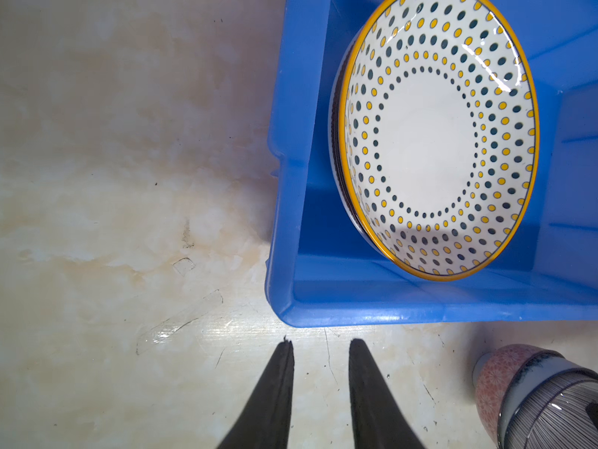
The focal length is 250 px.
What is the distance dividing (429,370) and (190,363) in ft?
0.83

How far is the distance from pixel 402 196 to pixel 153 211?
0.19 metres

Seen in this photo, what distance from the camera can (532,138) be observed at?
211mm

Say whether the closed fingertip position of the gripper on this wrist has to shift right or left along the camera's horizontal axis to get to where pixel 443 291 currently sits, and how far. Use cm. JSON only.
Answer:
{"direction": "right", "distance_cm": 9.5}

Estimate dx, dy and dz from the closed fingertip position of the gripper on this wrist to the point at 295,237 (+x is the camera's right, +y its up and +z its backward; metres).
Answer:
(-0.008, 0.042, -0.026)

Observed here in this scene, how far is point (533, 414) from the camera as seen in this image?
8.49 inches

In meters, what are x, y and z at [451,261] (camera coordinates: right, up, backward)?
(0.127, -0.029, -0.200)

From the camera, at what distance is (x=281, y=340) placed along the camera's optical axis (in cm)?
23.2

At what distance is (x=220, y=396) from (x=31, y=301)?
0.484 feet

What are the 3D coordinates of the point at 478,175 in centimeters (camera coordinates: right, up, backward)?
(17.4, 4.4, -22.7)

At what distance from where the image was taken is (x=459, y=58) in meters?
0.20

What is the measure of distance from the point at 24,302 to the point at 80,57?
155mm

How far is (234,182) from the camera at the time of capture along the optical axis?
0.672ft

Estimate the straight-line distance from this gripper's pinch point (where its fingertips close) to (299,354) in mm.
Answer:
157

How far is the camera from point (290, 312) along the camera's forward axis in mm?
125

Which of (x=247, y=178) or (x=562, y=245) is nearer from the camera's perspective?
(x=247, y=178)

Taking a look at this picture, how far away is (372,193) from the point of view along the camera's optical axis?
0.19m

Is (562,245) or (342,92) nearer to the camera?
(342,92)

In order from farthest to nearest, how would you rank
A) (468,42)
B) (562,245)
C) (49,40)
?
(562,245) → (468,42) → (49,40)

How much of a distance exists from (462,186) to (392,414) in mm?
221

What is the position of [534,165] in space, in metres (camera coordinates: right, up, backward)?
(0.216, 0.050, -0.212)

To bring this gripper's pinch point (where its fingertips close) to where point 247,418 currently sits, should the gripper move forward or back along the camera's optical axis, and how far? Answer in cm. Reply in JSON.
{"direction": "back", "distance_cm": 3.3}

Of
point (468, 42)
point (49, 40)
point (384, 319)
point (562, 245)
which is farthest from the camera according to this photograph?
point (562, 245)

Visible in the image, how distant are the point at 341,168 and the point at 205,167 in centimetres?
10.7

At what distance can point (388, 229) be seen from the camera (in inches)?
7.57

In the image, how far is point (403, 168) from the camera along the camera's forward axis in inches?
7.86

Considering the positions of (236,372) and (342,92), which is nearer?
(342,92)
